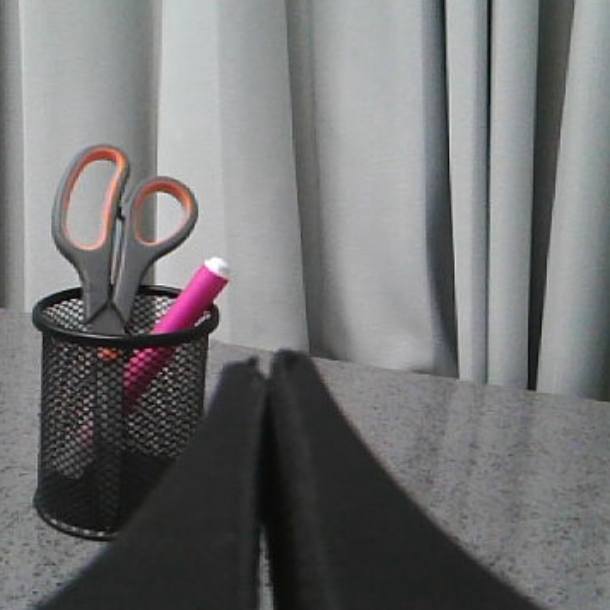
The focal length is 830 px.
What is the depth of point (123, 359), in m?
0.38
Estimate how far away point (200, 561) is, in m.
0.07
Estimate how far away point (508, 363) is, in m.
0.63
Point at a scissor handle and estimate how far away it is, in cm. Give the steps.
Pixel: (91, 257)
Opposite edges: (52, 221), (115, 231)
Apparent size = sqrt((115 - 52)**2 + (231 - 221)**2) = 64 px
Actual size ~ 3.3 cm
Depth = focal length * actual size / apparent size = 830 * 3.3 / 64 = 42.8 cm
